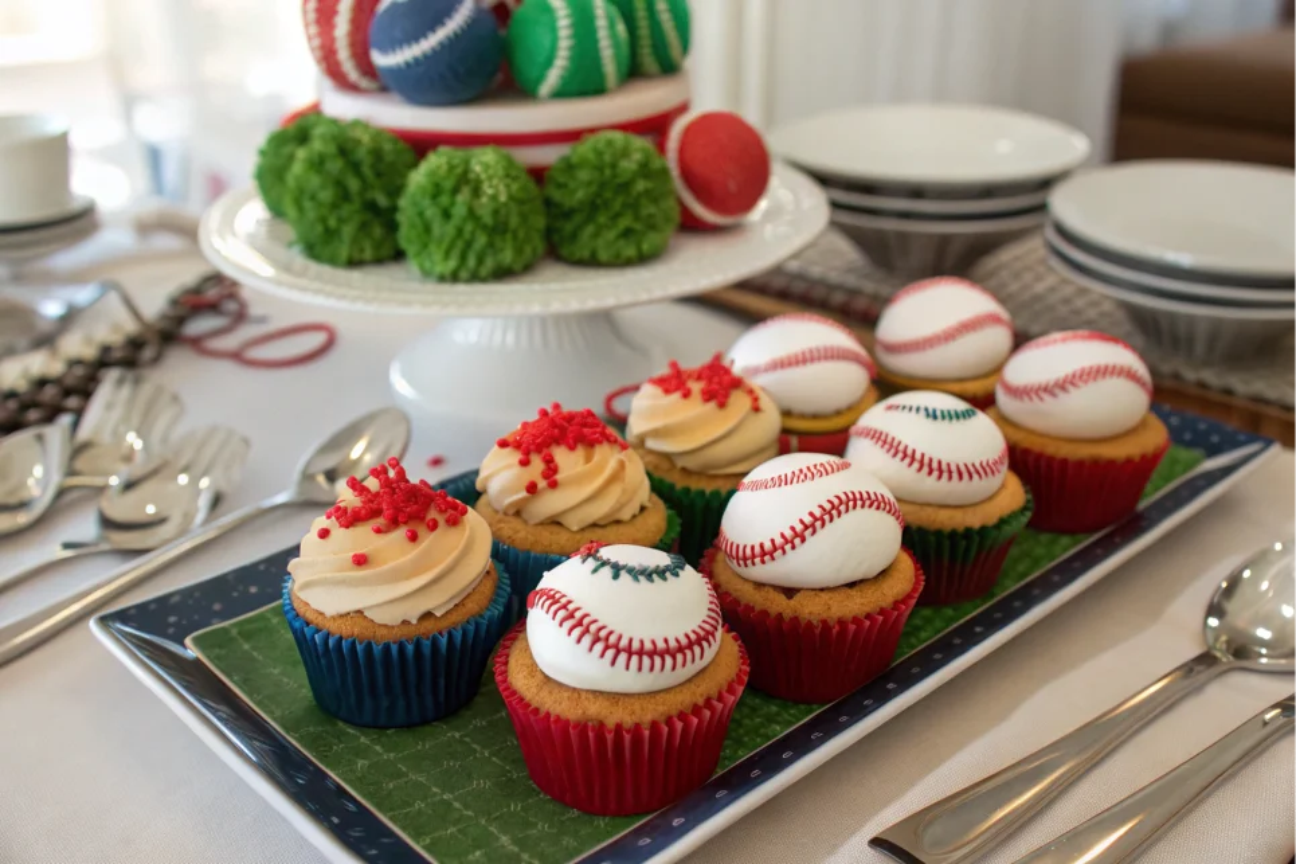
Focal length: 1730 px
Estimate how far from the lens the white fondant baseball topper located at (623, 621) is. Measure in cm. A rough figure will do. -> That's 51 centimeters.
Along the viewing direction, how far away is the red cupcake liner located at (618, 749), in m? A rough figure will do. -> It's roughly 0.51 meters from the lens.
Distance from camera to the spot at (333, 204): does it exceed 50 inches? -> no
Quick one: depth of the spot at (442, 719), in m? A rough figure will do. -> Close to 0.56 meters.
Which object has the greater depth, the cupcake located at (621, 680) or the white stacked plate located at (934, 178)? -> I'd go with the white stacked plate.
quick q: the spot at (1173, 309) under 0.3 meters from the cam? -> no
